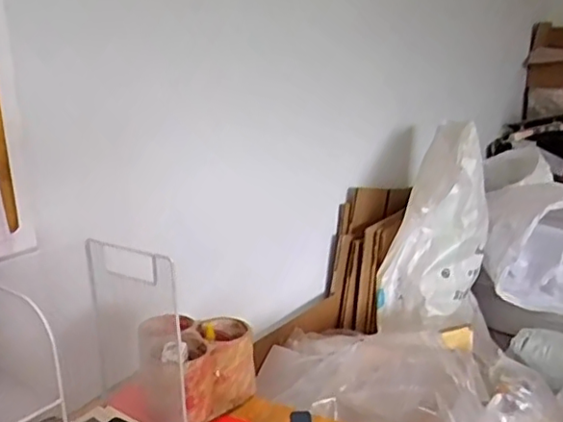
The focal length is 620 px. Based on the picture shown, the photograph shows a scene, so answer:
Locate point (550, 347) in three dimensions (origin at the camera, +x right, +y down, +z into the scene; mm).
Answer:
(571, 294, 1383)

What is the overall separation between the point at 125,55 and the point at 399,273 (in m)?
0.986

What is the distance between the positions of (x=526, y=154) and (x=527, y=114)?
24.1cm

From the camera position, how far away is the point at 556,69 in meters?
2.454

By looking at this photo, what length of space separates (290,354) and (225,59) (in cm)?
77.7

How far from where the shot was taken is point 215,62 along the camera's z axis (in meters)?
1.628

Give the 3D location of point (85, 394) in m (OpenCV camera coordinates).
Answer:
(-0.259, 0.242, 0.785)

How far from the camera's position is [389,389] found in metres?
0.905

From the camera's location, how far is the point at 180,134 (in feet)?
6.300

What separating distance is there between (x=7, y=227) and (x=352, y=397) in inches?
21.51

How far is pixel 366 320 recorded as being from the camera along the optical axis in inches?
64.98

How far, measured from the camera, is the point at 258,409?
80.0 cm

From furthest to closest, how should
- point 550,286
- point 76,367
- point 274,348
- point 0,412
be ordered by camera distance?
1. point 550,286
2. point 274,348
3. point 76,367
4. point 0,412

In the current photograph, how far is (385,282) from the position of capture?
1666 mm

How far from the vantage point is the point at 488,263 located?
1858mm

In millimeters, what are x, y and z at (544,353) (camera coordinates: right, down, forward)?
(560, 307, 1384)

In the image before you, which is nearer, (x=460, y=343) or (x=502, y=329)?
(x=460, y=343)

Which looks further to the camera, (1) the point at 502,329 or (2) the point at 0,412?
(1) the point at 502,329

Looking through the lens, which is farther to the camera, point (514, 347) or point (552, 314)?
point (552, 314)

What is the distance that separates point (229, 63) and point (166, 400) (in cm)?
105.9

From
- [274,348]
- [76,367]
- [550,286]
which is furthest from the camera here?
[550,286]

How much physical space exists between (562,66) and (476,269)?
1.147 metres

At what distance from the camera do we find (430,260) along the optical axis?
1.726 meters
